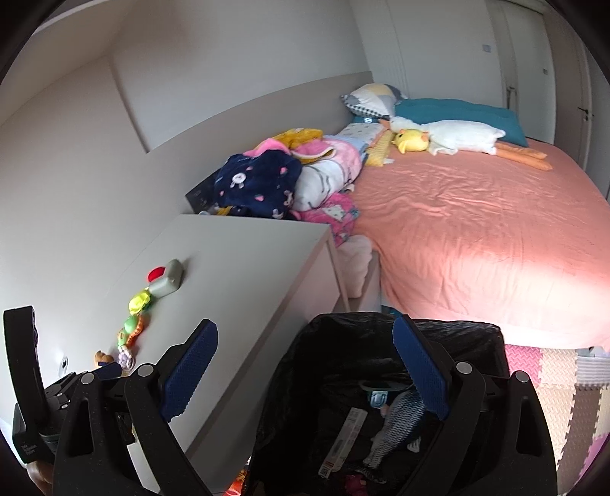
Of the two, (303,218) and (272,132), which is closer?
(303,218)

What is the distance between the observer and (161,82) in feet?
1.420

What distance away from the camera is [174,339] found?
289 mm

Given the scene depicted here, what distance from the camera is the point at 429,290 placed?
0.719 metres

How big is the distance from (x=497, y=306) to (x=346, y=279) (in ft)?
1.815

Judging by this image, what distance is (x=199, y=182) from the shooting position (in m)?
0.659

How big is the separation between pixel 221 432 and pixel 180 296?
9.13 inches

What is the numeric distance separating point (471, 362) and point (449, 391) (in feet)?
1.023

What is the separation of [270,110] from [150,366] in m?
1.031

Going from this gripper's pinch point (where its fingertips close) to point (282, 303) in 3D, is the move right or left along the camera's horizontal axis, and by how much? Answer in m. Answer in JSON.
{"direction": "left", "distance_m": 0.032}

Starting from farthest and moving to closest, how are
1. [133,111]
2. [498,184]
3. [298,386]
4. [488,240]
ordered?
[498,184] > [488,240] > [133,111] > [298,386]

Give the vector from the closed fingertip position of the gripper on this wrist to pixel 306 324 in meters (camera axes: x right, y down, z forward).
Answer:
(-0.001, 0.074, 0.244)

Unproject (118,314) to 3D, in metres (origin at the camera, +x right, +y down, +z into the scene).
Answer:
(-0.398, 0.122, 0.367)

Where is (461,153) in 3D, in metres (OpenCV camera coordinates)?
(0.876, -0.580, 1.008)

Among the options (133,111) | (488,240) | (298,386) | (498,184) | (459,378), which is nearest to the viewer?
(459,378)

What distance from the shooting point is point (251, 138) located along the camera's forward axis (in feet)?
2.641

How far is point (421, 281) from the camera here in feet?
2.347

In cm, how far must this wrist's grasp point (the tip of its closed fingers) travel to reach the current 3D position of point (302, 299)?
21.6

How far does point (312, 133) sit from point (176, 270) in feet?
2.455

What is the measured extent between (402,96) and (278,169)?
1.730 meters

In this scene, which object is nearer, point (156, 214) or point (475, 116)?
point (156, 214)

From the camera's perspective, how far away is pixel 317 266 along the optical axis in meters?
0.370

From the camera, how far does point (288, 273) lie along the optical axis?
0.330 m

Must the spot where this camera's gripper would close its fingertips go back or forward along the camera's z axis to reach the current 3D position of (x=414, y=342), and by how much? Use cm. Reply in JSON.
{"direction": "back", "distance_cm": 4.3}

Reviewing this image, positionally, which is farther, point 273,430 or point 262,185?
point 262,185

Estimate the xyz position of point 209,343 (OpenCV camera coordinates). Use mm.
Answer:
(-46, 41, 99)

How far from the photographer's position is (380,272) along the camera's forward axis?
788mm
